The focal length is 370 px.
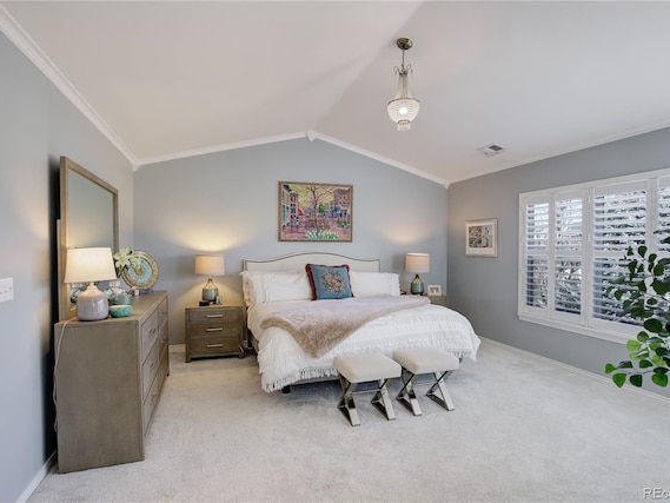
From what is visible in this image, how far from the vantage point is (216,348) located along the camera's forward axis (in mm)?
4312

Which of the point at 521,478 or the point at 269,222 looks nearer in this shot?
the point at 521,478

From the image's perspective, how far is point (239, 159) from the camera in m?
4.94

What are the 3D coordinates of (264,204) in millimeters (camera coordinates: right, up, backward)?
(-965, 644, -5026)

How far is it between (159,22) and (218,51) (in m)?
0.47

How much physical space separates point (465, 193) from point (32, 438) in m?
5.39

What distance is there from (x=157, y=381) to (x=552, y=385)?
358 centimetres

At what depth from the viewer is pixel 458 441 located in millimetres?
2517

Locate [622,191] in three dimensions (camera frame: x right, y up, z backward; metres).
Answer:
(2.75, 0.57, -3.44)

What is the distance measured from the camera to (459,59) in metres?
2.94

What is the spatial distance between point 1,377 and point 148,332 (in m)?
0.99

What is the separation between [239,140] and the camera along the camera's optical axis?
481 cm

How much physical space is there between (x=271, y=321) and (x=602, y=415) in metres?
2.81

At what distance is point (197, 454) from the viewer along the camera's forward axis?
238cm

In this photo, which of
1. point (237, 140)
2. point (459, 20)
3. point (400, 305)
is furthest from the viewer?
point (237, 140)

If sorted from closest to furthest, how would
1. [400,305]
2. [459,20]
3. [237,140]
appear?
1. [459,20]
2. [400,305]
3. [237,140]

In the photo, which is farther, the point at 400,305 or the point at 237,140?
the point at 237,140

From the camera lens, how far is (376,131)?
4658mm

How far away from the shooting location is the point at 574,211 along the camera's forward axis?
391cm

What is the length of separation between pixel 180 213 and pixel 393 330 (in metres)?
3.10

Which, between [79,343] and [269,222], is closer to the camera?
[79,343]

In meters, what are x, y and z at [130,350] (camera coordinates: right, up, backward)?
(-1.26, -0.61, -2.28)

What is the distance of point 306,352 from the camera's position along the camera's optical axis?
3.06 meters
